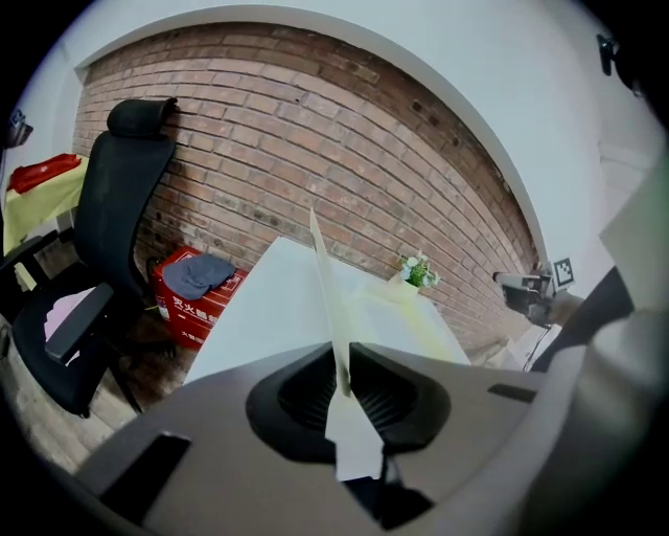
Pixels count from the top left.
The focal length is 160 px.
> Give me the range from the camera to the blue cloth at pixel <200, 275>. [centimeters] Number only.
45.9
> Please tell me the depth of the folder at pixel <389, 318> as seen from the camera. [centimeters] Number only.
47.5
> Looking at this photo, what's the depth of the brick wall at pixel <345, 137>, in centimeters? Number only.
41.7
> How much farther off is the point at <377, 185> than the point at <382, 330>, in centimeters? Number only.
8.4
